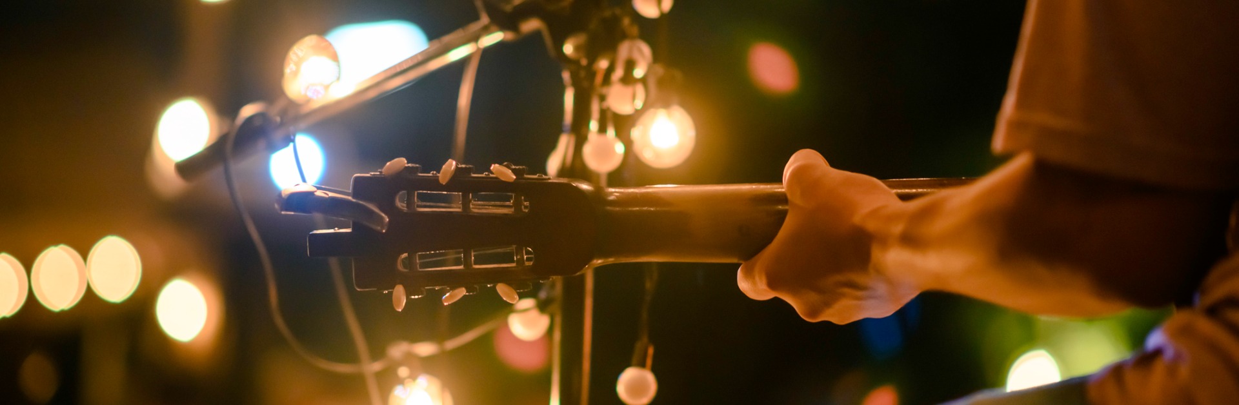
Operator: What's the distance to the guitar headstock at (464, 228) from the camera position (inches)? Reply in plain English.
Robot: The camera sees the guitar headstock at (464, 228) at a depth of 16.3 in.
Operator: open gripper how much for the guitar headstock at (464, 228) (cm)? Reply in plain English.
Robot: The real-world width of the guitar headstock at (464, 228) is close to 7.9 cm.
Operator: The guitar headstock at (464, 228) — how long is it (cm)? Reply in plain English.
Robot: The longest visible dimension of the guitar headstock at (464, 228) is 18.5 cm.
